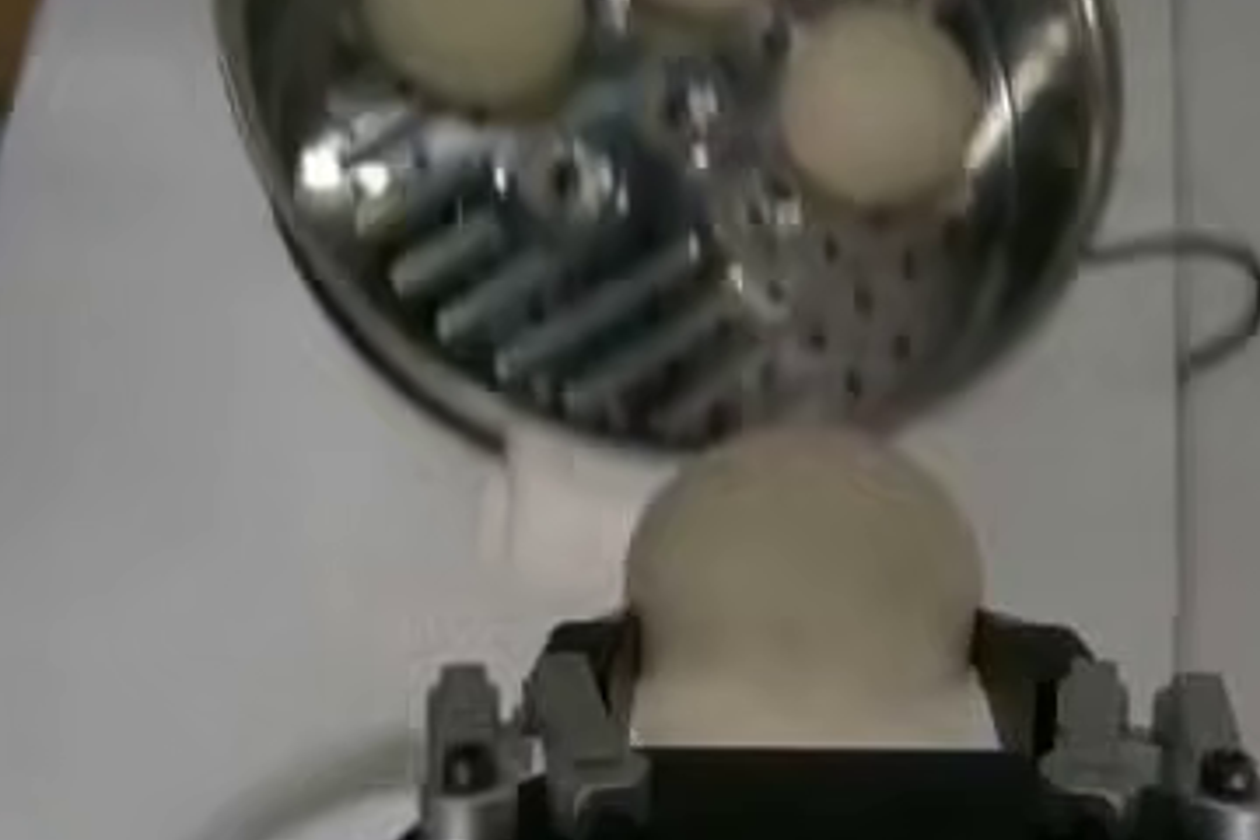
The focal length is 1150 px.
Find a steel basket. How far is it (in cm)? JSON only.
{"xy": [670, 57], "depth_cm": 43.9}
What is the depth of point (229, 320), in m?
0.52
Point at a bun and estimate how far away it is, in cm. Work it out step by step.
Position in the image: (799, 572)
Opposite edges: (628, 588), (981, 588)
Size in pixels = 981 - 628 = 353 px
Physical size ≈ 7.0 cm
Depth = focal length * physical size / size in pixels = 1150 * 7.0 / 353 = 22.8 cm
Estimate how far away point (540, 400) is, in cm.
39.8
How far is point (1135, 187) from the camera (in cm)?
64.7
